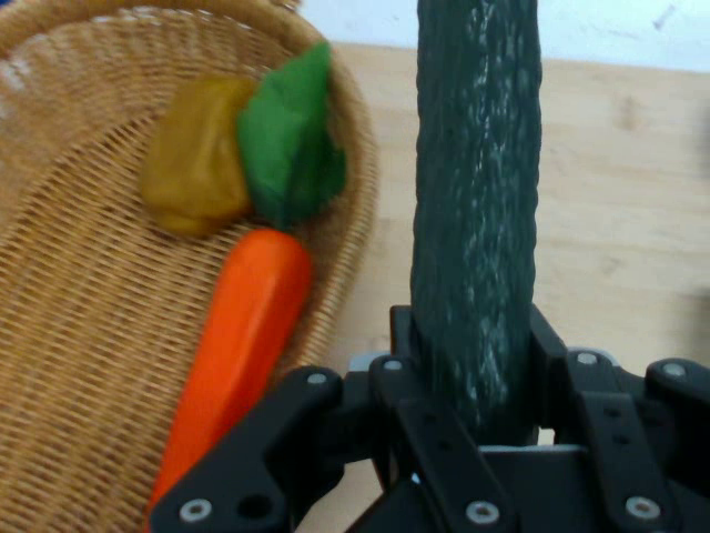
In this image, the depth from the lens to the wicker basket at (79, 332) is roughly 0.369 m.
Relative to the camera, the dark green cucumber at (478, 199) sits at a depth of 0.157 m.
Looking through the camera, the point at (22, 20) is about 0.367 m away.
